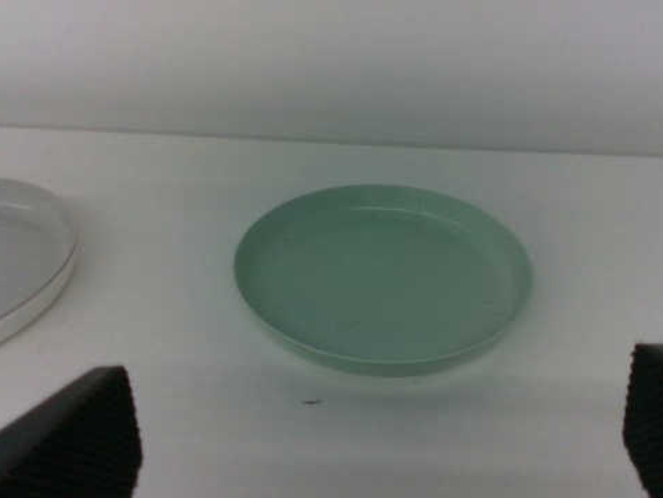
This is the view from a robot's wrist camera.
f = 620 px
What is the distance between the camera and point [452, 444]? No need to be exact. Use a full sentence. In this image, the depth of point [452, 444] is roughly 31 cm.
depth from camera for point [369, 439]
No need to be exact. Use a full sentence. The camera sees point [369, 439] at a depth of 31 cm.
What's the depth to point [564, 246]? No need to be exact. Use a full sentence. The distance from the camera to point [564, 246] is 45 cm.
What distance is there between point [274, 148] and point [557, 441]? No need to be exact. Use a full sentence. In the real scene, point [274, 148] and point [557, 441] are separated by 36 cm, point to point.
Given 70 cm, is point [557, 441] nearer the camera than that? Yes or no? Yes
